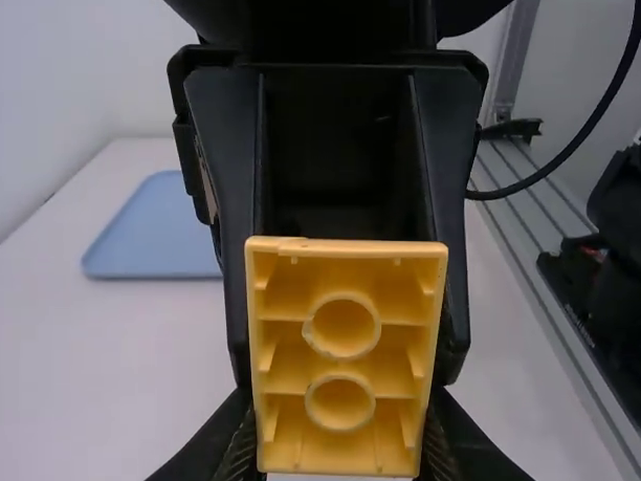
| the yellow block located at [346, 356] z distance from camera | 69 mm |
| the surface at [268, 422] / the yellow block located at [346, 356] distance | 20 mm |
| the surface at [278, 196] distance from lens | 140 mm |
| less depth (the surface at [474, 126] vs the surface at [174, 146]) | the surface at [474, 126] |
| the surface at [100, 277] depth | 491 mm |
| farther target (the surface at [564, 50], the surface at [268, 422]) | the surface at [564, 50] |
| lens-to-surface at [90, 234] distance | 566 mm |
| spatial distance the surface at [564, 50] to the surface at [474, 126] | 808 mm |
